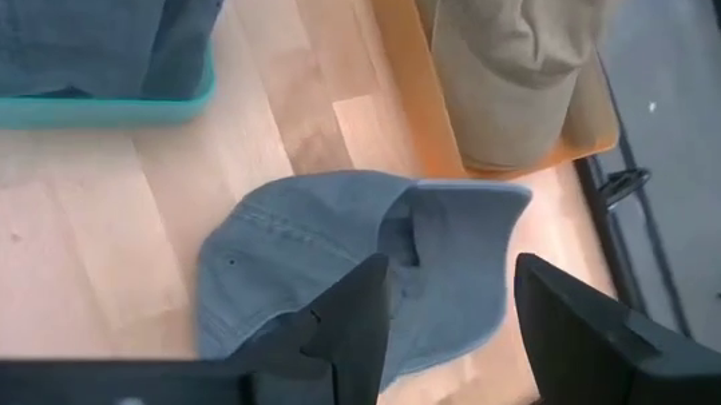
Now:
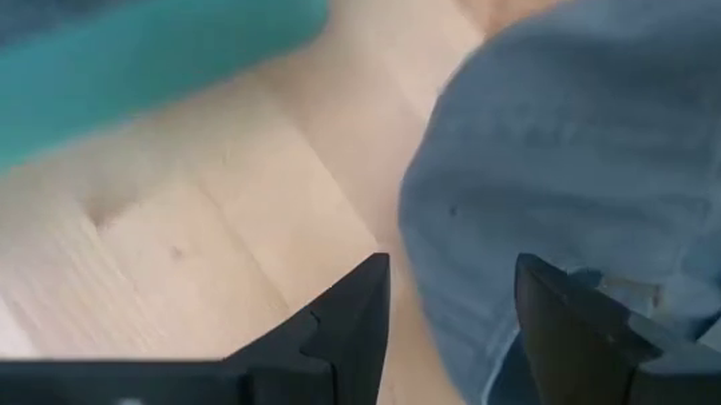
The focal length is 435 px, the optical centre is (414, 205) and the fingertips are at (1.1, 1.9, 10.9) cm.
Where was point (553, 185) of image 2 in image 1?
[291, 267]
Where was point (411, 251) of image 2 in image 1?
[199, 280]
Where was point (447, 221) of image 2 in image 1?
[227, 266]
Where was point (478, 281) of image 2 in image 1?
[235, 310]
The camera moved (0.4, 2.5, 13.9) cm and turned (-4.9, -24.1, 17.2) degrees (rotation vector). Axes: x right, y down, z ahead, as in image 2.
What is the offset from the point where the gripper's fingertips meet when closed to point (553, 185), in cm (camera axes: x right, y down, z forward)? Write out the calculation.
Match in image 1: (291, 267)
Lens distortion: small
Without the rotation = (291, 267) rotated by (4.9, 24.1, -17.2) degrees = (493, 234)
Parallax in x = 493 − 553 = -60 px
Pixels from centre = 493 − 414 = 79 px
Depth = (focal length × move right − pixels from centre × move ahead) ÷ parallax = (435 × 0.4 − 79 × 13.9) ÷ (-60) = (174 − 1098.1) ÷ (-60) = -924.1 ÷ (-60) = 15.4 cm
Right of the camera = (x − centre x) × depth ÷ focal length = (553 − 414) × 15.4 ÷ 435 = 4.9 cm
Down from the camera = (y − centre y) × depth ÷ focal length = (185 − 205) × 15.4 ÷ 435 = -0.7 cm
From the fingertips = (right, down, depth) − fingertips = (4.9, -0.7, 15.4) − (1.1, 1.9, 10.9) = (3.8, -2.6, 4.5) cm
Between the fingers? no
